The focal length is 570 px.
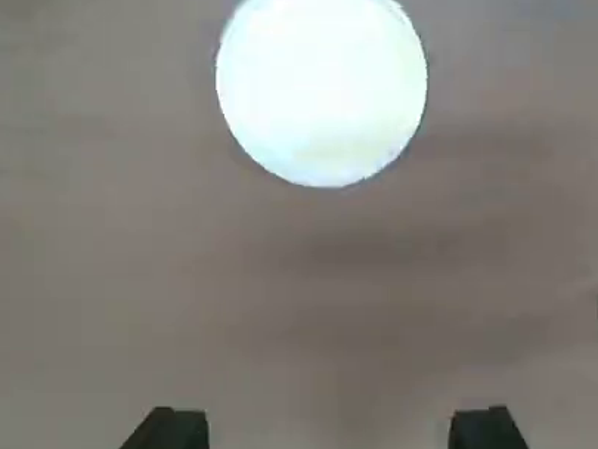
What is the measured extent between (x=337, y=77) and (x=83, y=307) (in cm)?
35.8

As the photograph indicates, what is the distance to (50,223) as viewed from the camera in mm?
602

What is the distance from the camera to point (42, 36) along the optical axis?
54.5cm

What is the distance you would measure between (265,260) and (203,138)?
135 mm

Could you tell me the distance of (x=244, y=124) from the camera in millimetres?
531

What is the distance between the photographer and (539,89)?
19.81 inches

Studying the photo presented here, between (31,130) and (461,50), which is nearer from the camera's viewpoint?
(461,50)

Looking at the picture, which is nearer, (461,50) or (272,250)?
(461,50)

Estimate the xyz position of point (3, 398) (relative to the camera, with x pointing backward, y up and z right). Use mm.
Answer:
(-676, -195, -328)

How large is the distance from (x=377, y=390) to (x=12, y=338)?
1.305ft

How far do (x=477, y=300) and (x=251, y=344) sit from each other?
244 mm

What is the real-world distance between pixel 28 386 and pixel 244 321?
0.852 feet

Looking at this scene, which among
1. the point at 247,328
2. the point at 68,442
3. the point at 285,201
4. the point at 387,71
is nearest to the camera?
the point at 387,71

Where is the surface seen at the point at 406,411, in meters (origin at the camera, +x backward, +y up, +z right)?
(-0.626, -0.210, 0.121)

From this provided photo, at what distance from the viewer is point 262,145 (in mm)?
535

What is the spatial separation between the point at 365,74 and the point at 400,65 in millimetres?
34

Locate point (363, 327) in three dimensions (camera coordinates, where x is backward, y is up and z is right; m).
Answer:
(-0.598, -0.109, 0.070)

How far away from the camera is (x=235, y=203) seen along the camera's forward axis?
0.572 meters

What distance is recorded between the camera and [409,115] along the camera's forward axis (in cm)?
50.4

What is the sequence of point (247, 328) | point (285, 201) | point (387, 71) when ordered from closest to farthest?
point (387, 71), point (285, 201), point (247, 328)

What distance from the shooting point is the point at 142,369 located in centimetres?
64.5

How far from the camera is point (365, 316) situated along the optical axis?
0.595 m

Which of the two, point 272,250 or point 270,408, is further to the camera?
point 270,408
